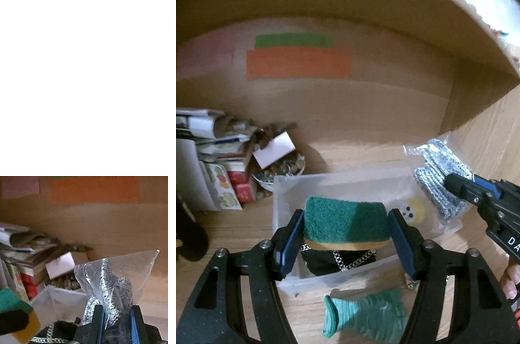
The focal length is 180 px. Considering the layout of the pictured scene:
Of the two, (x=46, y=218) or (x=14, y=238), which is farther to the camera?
(x=46, y=218)

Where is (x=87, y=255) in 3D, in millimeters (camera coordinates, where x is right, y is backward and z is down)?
(8, -417, -11)

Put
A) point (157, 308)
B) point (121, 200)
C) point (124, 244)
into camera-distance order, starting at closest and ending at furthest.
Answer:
point (157, 308), point (121, 200), point (124, 244)

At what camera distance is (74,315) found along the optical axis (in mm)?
336

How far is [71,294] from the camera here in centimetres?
31.1

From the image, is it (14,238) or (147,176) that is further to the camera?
(14,238)

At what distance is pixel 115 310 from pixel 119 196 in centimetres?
27.9

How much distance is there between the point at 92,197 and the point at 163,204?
0.478ft

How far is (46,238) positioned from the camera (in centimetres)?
42.4

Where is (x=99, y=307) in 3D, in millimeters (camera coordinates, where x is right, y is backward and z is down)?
(9, -113, 30)

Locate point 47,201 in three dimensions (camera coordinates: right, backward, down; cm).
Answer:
(-9.0, -41.2, -13.8)

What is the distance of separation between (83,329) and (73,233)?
0.33 meters

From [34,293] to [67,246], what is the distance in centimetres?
12.7

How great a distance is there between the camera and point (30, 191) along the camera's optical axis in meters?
0.42

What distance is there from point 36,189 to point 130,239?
25.6cm

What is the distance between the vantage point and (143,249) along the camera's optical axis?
356 millimetres

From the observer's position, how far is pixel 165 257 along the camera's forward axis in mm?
339

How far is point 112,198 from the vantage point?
34.3 centimetres

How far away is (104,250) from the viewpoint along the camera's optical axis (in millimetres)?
396

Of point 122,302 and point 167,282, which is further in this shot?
point 167,282

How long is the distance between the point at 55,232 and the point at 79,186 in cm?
12.8

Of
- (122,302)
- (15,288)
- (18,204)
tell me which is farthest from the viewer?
(18,204)

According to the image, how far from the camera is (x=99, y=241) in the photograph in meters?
0.39
